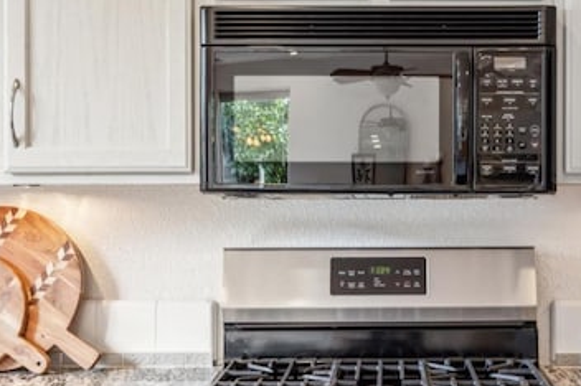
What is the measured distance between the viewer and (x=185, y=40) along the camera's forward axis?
1608 millimetres

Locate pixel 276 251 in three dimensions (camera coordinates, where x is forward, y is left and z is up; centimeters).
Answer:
(184, 3, -15)

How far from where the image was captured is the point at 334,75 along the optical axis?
153 cm

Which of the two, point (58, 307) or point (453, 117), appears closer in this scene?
point (453, 117)

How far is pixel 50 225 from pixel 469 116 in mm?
1122

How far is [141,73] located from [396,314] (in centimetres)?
84

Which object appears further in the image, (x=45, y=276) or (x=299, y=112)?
(x=45, y=276)

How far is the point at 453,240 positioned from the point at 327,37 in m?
0.64

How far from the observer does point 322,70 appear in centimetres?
154

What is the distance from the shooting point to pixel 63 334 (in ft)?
6.11

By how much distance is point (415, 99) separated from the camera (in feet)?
4.94

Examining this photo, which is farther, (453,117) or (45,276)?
(45,276)

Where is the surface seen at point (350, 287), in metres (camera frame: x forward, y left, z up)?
(1.80, -0.15, -0.24)

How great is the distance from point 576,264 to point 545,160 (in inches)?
18.2

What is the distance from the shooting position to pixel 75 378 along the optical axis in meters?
1.79

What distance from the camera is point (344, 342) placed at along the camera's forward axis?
1.80 metres

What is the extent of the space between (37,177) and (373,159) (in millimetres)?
751

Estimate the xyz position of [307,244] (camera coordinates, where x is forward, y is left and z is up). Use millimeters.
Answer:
(1881, -48, -137)

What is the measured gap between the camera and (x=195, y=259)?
193cm

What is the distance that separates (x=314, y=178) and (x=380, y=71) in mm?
270

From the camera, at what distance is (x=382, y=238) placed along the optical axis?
1859 mm
